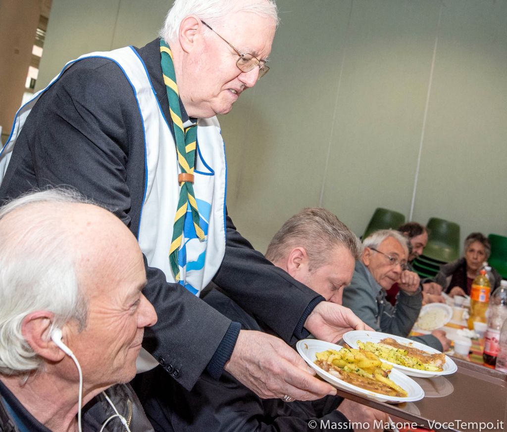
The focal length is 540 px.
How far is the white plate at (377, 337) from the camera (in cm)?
141.0
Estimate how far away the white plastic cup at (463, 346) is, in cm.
246.9
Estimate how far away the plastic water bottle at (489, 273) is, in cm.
470.1
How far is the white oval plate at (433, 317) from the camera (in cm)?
318.4
